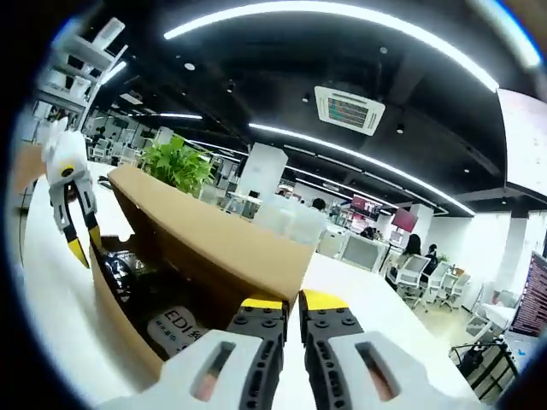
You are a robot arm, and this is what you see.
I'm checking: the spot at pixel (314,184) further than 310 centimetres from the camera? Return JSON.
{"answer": true}
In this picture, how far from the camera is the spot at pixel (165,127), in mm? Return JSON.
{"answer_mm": 4439}
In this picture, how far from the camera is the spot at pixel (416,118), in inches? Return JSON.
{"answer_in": 69.4}
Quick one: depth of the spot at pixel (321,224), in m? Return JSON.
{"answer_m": 1.168}
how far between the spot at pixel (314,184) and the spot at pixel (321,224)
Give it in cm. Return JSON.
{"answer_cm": 382.3}
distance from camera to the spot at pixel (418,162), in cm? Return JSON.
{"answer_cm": 277.5}
